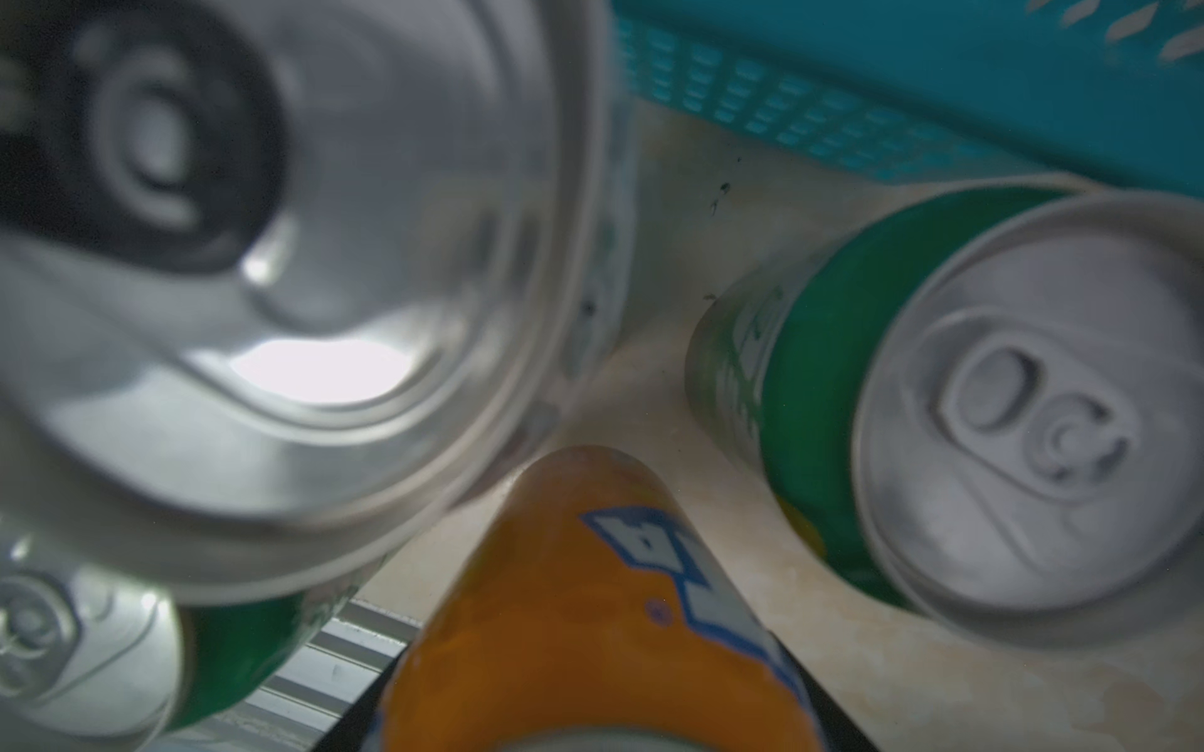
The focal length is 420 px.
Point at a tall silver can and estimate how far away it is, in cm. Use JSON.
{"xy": [1030, 421], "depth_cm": 5.4}
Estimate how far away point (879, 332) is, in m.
0.056
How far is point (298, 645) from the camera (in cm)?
8.6
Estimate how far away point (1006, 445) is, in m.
0.054
